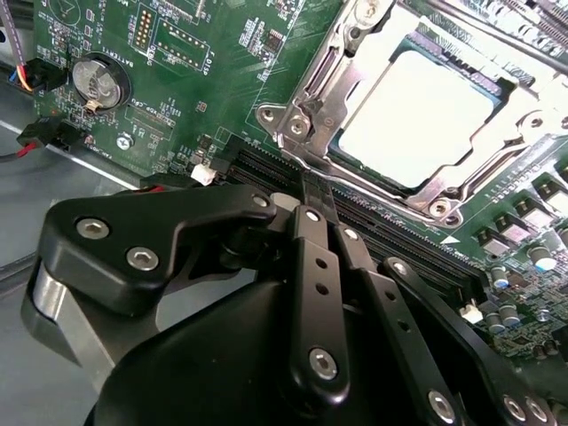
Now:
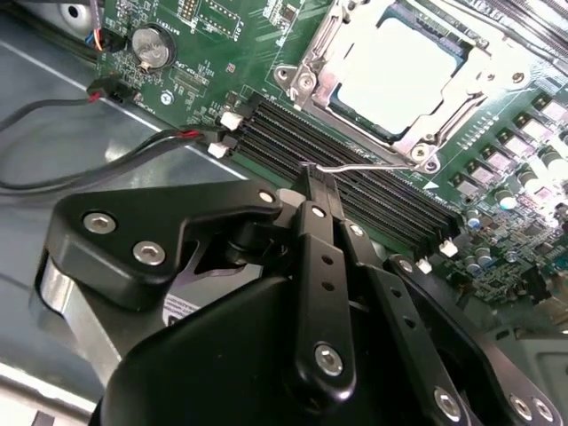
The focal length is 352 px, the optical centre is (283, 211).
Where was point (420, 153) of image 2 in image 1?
[440, 208]
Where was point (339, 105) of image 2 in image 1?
[340, 153]
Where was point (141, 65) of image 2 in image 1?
[87, 105]
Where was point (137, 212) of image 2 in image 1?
on the gripper
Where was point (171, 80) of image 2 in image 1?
[128, 120]
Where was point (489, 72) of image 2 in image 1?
[534, 116]
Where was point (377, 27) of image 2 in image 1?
[391, 62]
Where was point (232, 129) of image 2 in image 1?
[205, 184]
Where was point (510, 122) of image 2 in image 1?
[554, 173]
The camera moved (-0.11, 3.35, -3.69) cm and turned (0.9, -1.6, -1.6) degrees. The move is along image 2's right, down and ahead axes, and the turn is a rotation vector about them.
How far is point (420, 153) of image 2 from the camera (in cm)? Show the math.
Same point in image 1: (440, 208)
Lens distortion: small
With the camera's turn undone = (440, 208) rotated by (-0.9, 1.6, 1.6) degrees = (452, 218)
Disparity in y = 218 - 153 = 65 px
Pixels from centre = 218 - 211 = 7 px
Depth = (focal length * move down - pixels from centre * move ahead) / disparity = (352 * 3.35 - 7 * (-3.69)) / 65 = (1179.2 - (-25.83)) / 65 = 1205.03 / 65 = 18.5 cm
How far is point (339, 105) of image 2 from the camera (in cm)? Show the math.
Same point in image 1: (340, 153)
Lens distortion: small
With the camera's turn undone = (340, 153) rotated by (-0.9, 1.6, 1.6) degrees = (352, 160)
Disparity in y = 160 - 105 = 55 px
Pixels from centre = 160 - 211 = -51 px
Depth = (focal length * move down - pixels from centre * move ahead) / disparity = (352 * 3.35 - (-51) * (-3.69)) / 55 = (1179.2 - 188.19) / 55 = 991.01 / 55 = 18.0 cm
